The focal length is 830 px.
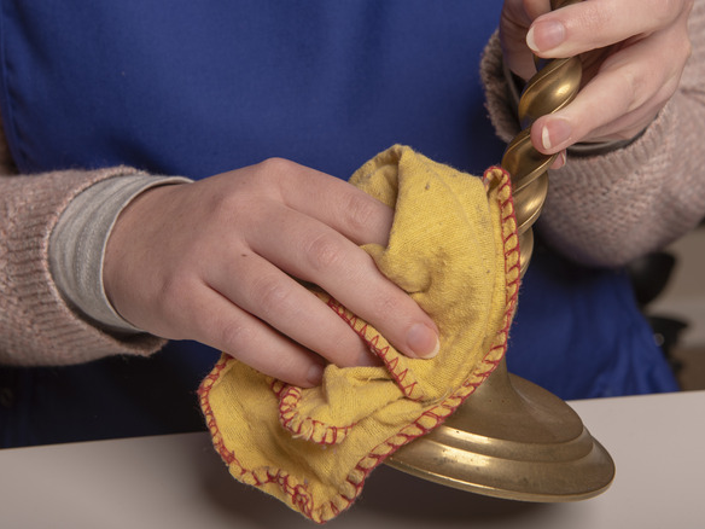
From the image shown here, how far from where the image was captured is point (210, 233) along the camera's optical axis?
409mm

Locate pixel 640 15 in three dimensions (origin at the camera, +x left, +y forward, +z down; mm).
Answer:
(-138, 392, -119)

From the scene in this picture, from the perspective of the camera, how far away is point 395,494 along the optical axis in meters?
0.42

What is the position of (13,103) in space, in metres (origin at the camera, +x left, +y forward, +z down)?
(0.24, 0.61, -0.12)

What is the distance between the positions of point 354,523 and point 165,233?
0.57 feet

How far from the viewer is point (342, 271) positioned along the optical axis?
372 mm

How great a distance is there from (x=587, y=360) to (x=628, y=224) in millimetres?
149

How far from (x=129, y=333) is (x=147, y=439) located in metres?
0.07

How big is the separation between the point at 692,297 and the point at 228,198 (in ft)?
5.13

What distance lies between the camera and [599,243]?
61cm

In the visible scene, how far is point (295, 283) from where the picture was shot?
0.39 metres

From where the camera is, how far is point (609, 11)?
1.25ft

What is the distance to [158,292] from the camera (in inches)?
16.6

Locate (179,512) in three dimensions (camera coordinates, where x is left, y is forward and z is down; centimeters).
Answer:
(9, 42, 12)

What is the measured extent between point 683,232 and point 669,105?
175 millimetres

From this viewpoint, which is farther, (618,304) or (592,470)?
(618,304)

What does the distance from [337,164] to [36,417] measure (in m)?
0.35

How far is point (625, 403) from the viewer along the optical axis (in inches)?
19.6

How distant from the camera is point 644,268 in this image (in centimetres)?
102

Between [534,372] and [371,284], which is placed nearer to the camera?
[371,284]

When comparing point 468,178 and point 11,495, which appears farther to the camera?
point 11,495

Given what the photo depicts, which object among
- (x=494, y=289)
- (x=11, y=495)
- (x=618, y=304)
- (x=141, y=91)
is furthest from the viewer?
(x=618, y=304)

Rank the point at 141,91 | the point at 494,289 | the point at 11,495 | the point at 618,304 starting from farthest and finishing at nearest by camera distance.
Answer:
1. the point at 618,304
2. the point at 141,91
3. the point at 11,495
4. the point at 494,289
